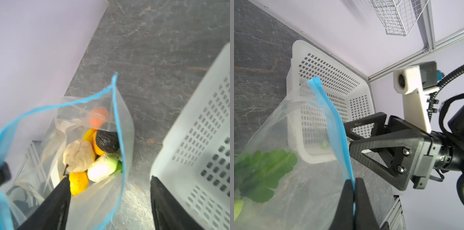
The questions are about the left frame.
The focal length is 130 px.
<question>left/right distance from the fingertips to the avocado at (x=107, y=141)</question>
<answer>3 millimetres left.</answer>
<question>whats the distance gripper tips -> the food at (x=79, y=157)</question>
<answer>199 millimetres.</answer>
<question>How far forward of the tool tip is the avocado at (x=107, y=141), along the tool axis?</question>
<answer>147 millimetres.</answer>
